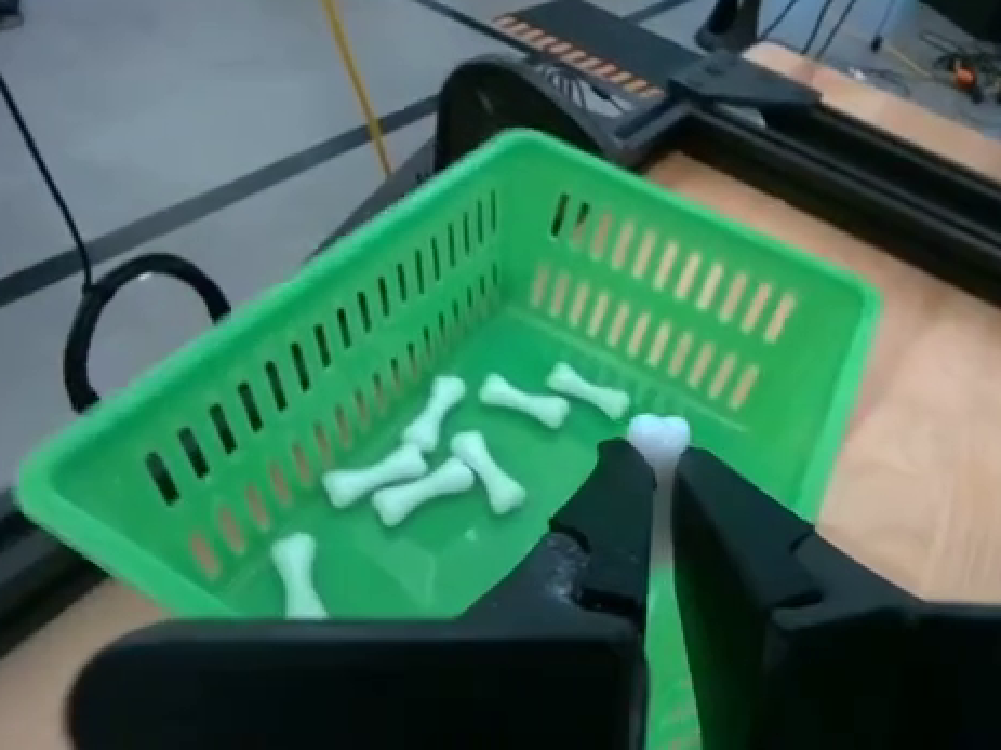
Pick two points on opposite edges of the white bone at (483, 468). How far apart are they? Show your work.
Physical span: about 2.4 cm
Edge pixels: (457, 435), (513, 506)
Apparent span = sqrt((513 - 457)^2 + (506 - 435)^2) = 90 px
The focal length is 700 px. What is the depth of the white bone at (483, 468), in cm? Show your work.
Depth = focal length * physical span / apparent span = 700 * 2.4 / 90 = 18.7 cm
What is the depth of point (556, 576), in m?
0.065
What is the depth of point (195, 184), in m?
1.523
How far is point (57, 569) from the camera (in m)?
0.139
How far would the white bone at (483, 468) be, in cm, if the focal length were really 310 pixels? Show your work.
Depth = focal length * physical span / apparent span = 310 * 2.4 / 90 = 8.3 cm
